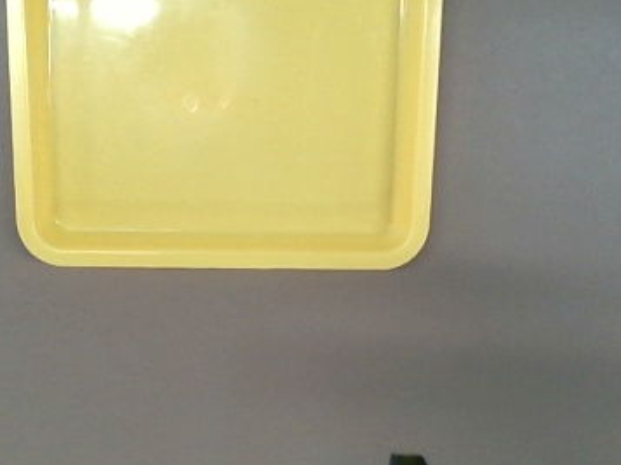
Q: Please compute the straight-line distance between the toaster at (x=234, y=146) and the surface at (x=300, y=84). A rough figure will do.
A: I can't spot any toaster.
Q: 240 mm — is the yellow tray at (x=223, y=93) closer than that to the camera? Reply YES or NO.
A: NO
